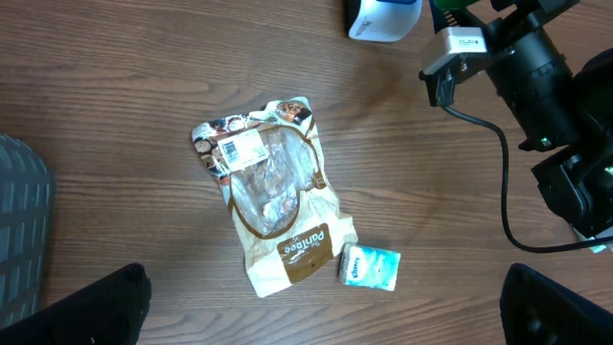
Query: Q: distance between point (354, 99) and point (389, 212)? Answer in millimetres.
Result: 171mm
Query: Q: distance between point (56, 286) and point (345, 305)? Answer in millimetres.
Result: 345mm
Query: Q: distance between point (119, 60) and point (595, 36)? Answer in millimetres.
Result: 814mm
